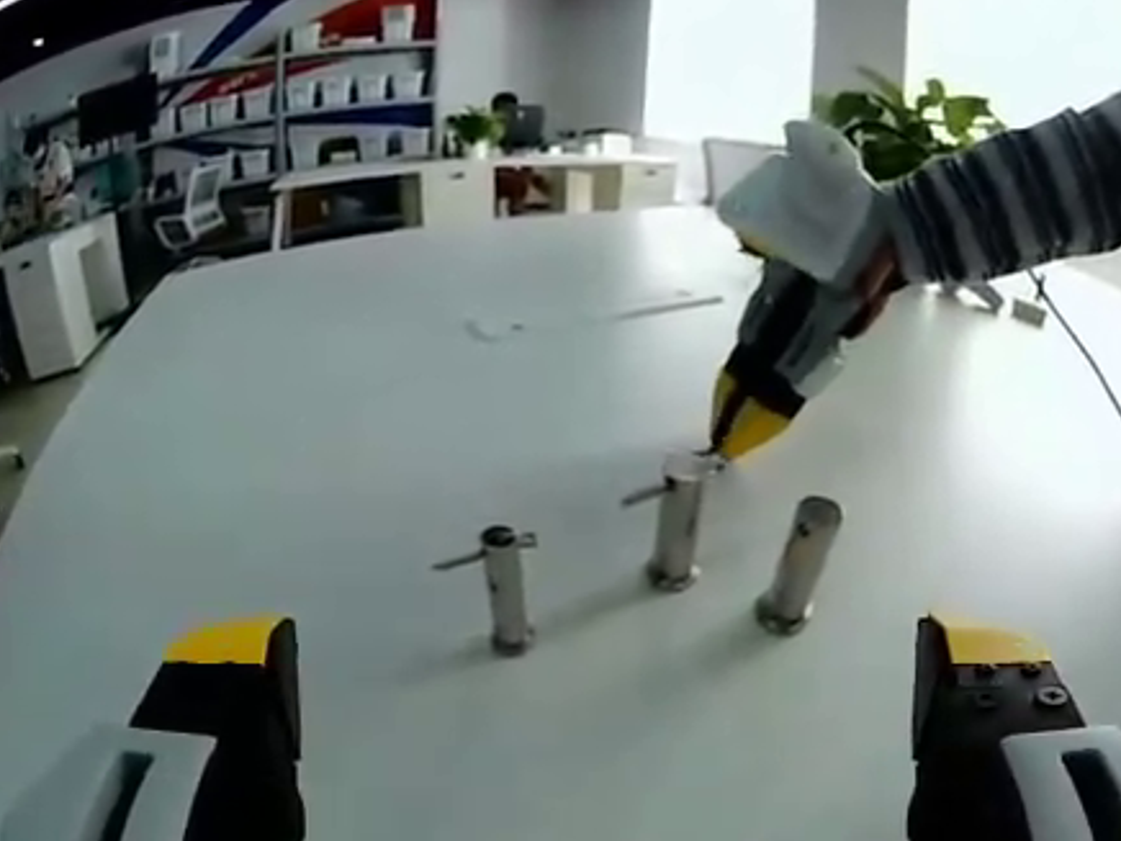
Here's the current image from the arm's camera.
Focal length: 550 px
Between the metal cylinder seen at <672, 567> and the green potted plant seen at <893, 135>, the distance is 0.830 meters.
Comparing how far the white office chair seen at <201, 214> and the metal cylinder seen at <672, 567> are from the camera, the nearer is the metal cylinder.
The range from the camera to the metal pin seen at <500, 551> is 0.180 meters.
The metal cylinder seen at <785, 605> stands 0.064 meters high.
